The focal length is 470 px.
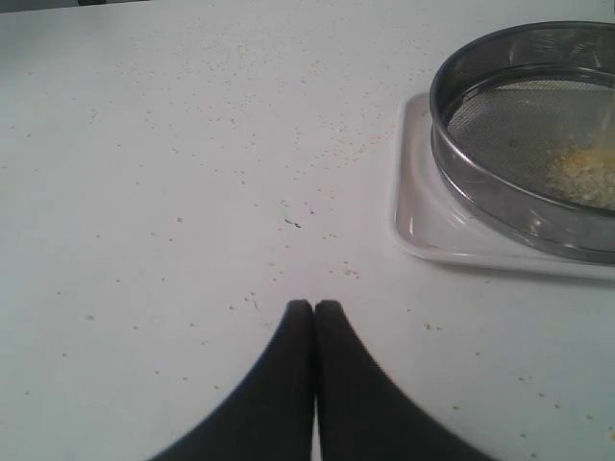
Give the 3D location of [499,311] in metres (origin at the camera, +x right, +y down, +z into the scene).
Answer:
(0.108, 0.058, 0.268)

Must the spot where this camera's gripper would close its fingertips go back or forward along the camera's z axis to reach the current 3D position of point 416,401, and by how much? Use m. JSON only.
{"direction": "forward", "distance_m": 0.116}

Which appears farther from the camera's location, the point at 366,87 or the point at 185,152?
the point at 366,87

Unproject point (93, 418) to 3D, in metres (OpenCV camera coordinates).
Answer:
(-0.109, 0.107, 0.245)

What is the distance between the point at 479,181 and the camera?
0.290 metres

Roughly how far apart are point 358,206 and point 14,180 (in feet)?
0.945

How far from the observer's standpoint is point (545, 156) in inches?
13.65

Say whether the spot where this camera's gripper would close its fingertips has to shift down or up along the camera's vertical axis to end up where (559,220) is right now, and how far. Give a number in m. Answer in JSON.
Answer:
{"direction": "up", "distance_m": 0.026}

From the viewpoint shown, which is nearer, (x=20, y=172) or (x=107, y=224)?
(x=107, y=224)

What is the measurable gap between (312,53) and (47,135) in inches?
10.88

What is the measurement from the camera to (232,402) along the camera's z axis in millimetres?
74

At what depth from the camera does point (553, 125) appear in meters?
0.371

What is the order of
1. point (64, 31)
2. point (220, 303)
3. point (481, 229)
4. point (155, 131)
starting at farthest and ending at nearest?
1. point (64, 31)
2. point (155, 131)
3. point (481, 229)
4. point (220, 303)

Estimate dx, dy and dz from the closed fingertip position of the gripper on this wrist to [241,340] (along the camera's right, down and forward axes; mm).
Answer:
(-38, 42, 149)

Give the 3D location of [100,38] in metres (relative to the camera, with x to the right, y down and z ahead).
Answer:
(-0.257, -0.213, 0.596)

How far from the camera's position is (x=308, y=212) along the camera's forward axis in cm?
33.8

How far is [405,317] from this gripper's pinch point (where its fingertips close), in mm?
163

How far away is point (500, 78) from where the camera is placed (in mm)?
401

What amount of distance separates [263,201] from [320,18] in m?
0.321

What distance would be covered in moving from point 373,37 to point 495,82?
0.564 ft

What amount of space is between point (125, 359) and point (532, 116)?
13.54 inches

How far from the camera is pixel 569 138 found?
35.9 centimetres

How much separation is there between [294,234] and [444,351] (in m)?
0.123

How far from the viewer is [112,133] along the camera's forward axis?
1.434ft

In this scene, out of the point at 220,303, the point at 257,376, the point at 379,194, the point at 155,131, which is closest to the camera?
the point at 257,376

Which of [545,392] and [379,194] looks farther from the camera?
[379,194]

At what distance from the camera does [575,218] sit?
0.256 m
